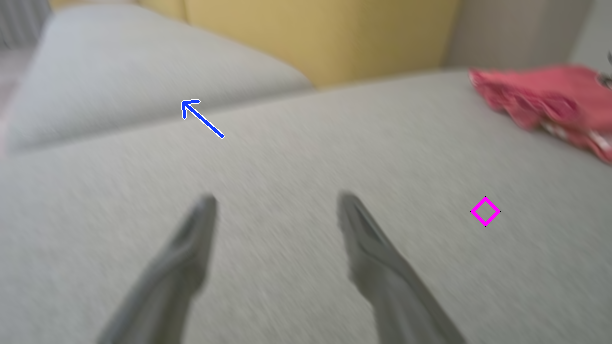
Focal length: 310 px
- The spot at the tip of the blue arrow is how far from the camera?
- About 50.6 cm.
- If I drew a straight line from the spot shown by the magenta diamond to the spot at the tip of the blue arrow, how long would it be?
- My estimate is 46.1 cm.
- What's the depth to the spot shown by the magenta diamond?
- I'd say 21.6 cm.
